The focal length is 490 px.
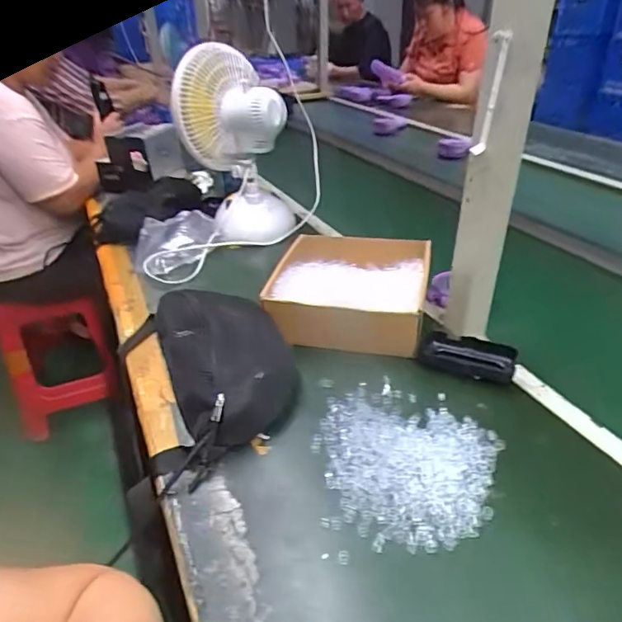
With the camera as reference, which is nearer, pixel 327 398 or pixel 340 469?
pixel 340 469

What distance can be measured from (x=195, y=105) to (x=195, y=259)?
26.5cm

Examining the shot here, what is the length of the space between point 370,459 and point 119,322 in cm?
44.1

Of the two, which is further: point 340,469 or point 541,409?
point 541,409

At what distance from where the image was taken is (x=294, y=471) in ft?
1.592

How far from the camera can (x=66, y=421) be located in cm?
148.2

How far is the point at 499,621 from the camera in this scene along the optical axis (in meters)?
0.358

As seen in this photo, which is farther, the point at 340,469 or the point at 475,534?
the point at 340,469

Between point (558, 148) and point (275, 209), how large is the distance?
121.2 cm

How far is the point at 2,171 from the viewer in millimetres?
1089

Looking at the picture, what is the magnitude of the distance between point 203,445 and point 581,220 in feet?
3.551

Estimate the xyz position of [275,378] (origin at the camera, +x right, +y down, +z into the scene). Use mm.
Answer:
(-39, 75, 548)

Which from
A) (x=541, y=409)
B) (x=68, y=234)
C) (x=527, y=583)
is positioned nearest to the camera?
(x=527, y=583)

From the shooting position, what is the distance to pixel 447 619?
0.363 m

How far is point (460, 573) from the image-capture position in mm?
389

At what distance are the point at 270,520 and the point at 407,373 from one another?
0.785 feet

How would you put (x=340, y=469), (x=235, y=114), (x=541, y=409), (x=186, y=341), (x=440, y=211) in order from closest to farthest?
(x=340, y=469) < (x=541, y=409) < (x=186, y=341) < (x=235, y=114) < (x=440, y=211)

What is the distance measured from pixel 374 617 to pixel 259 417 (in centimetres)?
21.8

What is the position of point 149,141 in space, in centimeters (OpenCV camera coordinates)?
(-39.6, -41.6, 120.0)

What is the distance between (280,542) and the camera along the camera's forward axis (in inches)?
16.64

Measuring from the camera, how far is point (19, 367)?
55.19 inches

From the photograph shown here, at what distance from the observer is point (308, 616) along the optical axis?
0.372 metres

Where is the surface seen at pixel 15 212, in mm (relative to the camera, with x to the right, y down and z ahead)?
(-720, -240, 1190)
